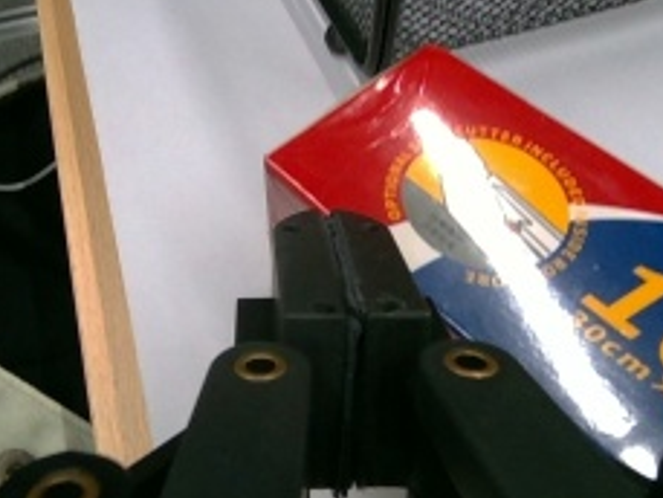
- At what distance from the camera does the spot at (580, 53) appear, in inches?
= 8.6
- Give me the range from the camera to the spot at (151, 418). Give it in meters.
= 0.149
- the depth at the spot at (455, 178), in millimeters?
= 123
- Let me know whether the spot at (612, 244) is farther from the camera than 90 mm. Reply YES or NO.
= YES
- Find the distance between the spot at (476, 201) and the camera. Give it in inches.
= 4.7
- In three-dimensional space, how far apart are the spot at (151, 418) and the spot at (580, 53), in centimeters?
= 18.0
